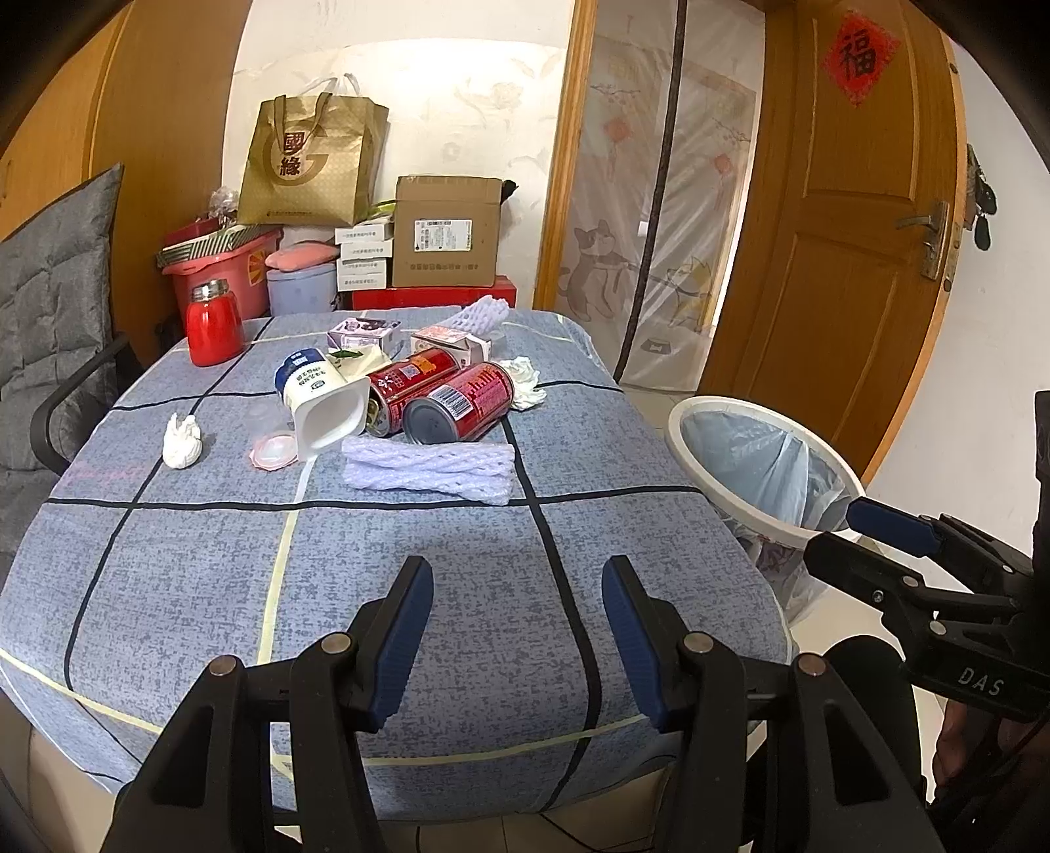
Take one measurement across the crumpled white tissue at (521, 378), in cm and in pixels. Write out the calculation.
Actual size ≈ 4.6 cm
Opposite edges: (515, 358), (531, 408)
Size in pixels = sqrt((531 - 515)^2 + (408 - 358)^2) = 52 px
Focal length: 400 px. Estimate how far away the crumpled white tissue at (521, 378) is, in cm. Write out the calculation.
Depth = focal length * actual size / size in pixels = 400 * 4.6 / 52 = 35.4 cm
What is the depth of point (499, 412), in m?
0.317
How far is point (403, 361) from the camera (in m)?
0.314
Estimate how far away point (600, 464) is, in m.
0.308
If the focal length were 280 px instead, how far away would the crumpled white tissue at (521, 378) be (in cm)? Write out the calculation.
Depth = focal length * actual size / size in pixels = 280 * 4.6 / 52 = 24.8 cm
